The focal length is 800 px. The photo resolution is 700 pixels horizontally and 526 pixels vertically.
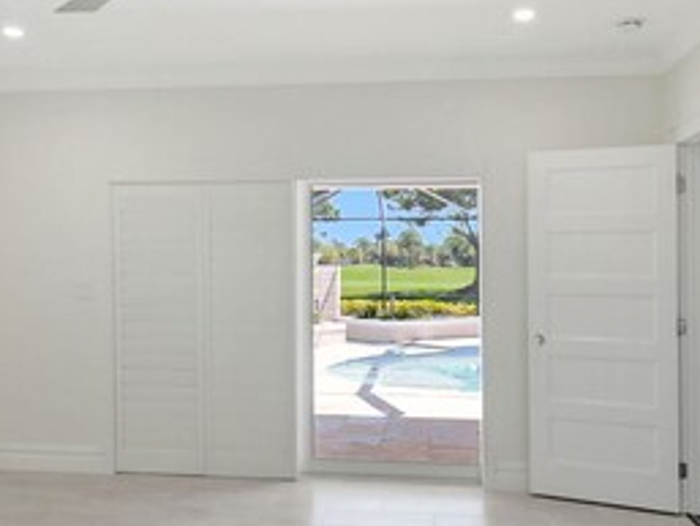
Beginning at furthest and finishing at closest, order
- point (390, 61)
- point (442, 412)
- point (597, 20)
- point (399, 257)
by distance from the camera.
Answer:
point (399, 257) > point (442, 412) > point (390, 61) > point (597, 20)

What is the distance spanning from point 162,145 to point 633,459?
135 inches

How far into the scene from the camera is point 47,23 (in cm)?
420

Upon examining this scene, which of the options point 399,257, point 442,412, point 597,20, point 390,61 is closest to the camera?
point 597,20

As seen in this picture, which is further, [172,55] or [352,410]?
[352,410]

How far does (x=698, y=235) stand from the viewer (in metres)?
4.41

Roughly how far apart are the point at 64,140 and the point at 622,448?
3.93 metres

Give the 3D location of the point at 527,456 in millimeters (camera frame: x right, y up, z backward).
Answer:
(1073, -1181, -4838)

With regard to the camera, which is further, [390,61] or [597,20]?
[390,61]

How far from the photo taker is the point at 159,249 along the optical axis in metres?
5.18

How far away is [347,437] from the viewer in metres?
6.47

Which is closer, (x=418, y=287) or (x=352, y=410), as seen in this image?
(x=352, y=410)

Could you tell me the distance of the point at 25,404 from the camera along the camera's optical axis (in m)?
5.27

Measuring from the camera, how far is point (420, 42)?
451 cm

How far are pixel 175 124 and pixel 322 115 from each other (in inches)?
37.6

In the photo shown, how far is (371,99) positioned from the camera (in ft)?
16.6

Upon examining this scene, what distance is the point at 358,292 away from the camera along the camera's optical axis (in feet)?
37.2

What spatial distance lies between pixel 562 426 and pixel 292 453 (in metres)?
1.66

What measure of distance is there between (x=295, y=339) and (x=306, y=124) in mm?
1360

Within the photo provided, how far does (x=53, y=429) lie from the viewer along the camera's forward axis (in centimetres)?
524

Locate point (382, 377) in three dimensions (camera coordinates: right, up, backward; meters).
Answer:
(0.39, -1.39, -9.60)

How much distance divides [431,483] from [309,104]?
2505mm

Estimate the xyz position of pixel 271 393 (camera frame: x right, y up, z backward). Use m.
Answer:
(-0.50, -0.84, -5.06)
